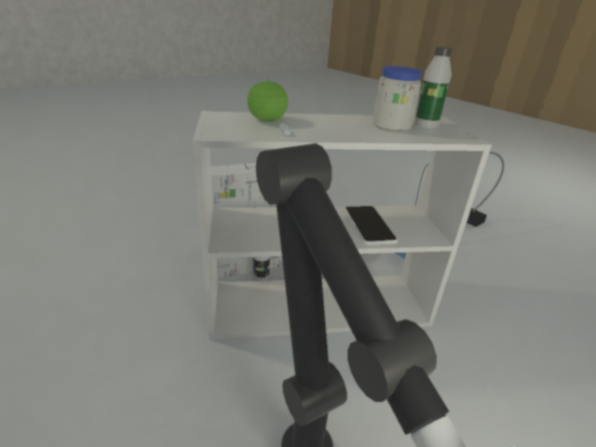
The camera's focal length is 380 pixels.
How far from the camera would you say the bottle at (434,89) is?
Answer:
I'd say 72.8 cm.
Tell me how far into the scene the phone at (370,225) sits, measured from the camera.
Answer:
The depth is 84.2 cm.
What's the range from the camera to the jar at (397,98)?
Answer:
That's 69.1 cm.
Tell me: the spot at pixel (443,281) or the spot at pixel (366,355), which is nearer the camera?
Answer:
The spot at pixel (366,355), I think.
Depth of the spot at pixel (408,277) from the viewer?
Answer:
Approximately 102.5 cm.
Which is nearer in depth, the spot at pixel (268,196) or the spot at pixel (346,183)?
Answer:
The spot at pixel (268,196).
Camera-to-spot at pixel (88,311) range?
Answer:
The spot at pixel (88,311) sits about 89.9 cm away.
